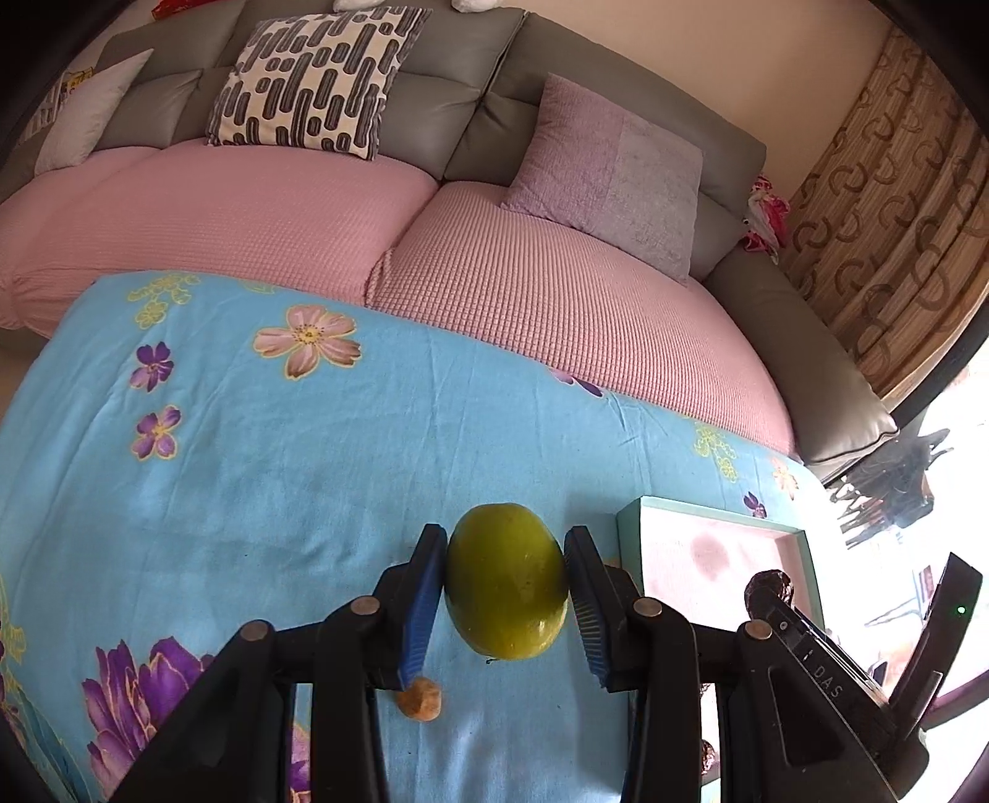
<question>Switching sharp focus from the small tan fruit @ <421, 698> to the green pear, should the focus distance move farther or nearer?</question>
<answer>Nearer.</answer>
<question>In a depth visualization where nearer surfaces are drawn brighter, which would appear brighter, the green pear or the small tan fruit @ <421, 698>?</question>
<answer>The green pear.</answer>
